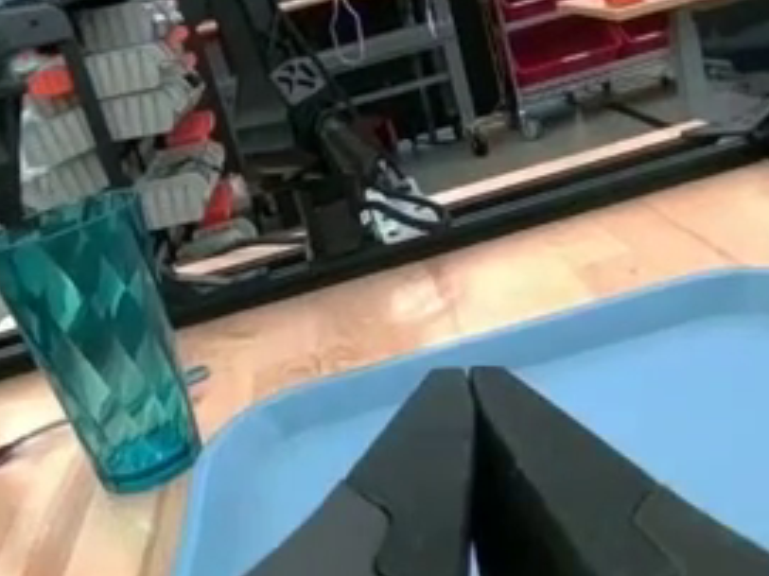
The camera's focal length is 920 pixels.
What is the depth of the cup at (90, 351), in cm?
47.4
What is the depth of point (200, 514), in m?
0.43
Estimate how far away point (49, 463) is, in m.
0.57
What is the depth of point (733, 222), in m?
0.64
